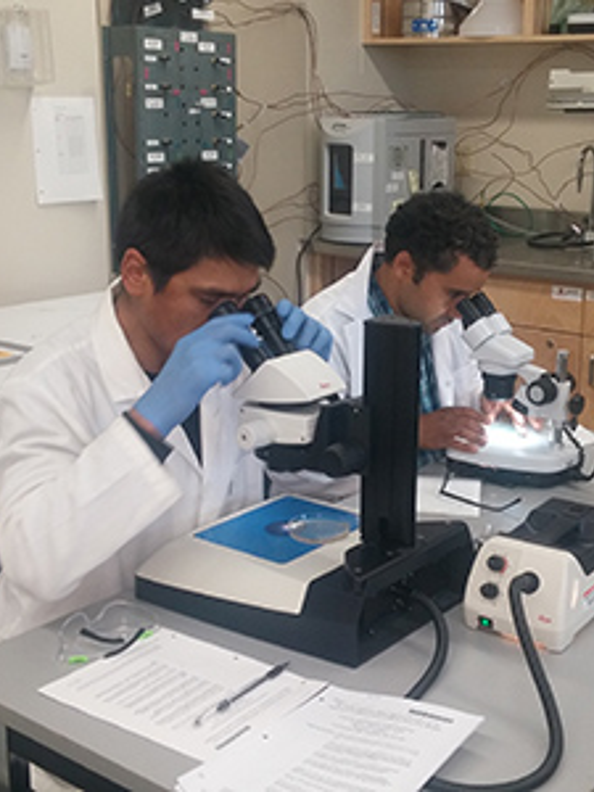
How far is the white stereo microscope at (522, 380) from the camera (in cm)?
186.9
